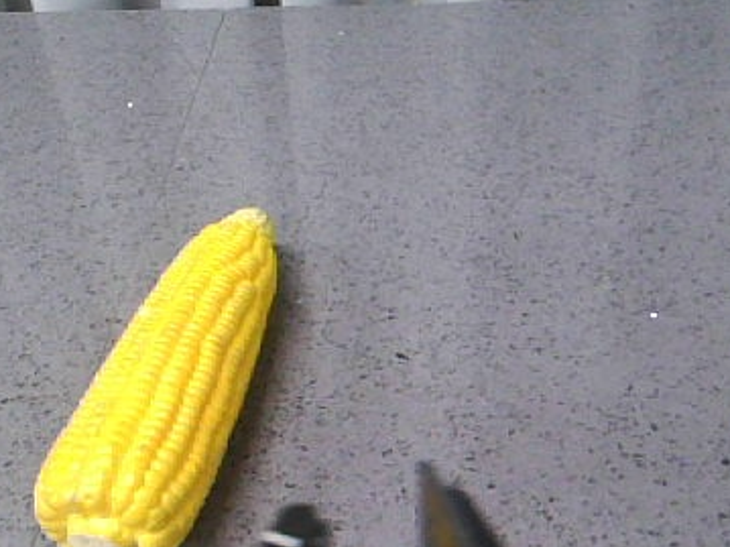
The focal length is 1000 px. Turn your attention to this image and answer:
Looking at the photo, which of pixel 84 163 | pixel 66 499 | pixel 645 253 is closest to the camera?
pixel 66 499

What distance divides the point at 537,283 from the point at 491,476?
0.370ft

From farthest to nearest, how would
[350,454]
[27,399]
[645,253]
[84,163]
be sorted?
1. [84,163]
2. [645,253]
3. [27,399]
4. [350,454]

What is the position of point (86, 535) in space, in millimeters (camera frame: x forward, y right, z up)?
(297, -83, -78)

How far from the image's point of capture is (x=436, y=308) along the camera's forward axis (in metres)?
0.423

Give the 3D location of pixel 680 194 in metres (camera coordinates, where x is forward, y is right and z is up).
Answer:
(0.485, 0.152, 0.038)

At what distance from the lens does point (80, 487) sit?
29.5cm

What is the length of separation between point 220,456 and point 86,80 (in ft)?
1.143

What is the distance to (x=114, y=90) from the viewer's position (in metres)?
0.596

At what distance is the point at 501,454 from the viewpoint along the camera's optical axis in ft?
1.168

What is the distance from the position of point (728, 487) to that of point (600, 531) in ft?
0.162

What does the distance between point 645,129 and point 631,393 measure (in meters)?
0.206

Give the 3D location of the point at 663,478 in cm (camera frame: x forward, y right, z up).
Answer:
(34.4, 10.3, -7.1)

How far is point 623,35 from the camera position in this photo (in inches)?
24.81

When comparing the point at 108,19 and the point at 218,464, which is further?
the point at 108,19

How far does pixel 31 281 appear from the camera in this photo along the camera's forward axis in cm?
44.7

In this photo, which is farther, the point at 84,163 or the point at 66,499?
the point at 84,163

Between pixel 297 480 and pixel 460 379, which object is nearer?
pixel 297 480

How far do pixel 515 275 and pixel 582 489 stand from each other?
0.122 metres

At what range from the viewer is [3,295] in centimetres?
44.0

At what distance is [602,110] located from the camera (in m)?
0.555

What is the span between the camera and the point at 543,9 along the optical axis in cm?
66.6

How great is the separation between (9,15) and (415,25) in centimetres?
27.8
